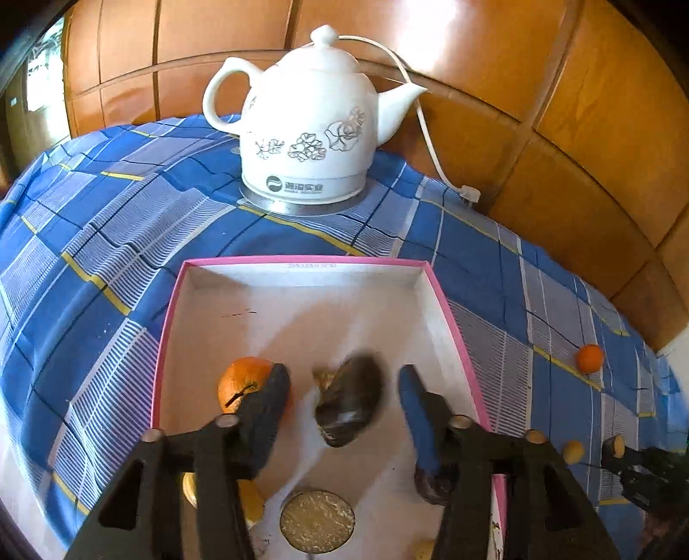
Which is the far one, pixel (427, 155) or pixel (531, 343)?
pixel (427, 155)
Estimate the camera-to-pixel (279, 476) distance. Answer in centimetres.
12.0 cm
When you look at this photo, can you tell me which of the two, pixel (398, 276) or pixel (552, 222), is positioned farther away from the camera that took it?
pixel (552, 222)
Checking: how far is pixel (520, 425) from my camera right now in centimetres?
16.6 cm
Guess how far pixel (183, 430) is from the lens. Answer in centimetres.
11.9 cm
